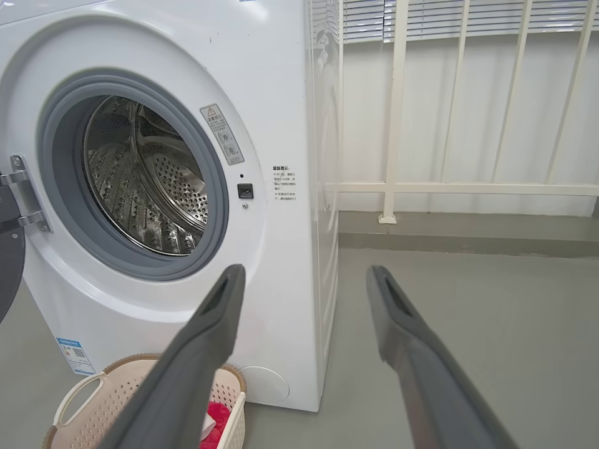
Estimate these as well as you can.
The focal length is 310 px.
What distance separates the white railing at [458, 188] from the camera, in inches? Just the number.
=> 51.2
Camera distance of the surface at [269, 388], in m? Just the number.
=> 0.580
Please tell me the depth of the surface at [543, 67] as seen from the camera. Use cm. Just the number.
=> 116.9
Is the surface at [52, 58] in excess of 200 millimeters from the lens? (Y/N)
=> Y
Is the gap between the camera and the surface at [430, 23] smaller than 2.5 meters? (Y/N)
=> Y
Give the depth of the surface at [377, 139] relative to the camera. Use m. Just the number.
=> 1.363
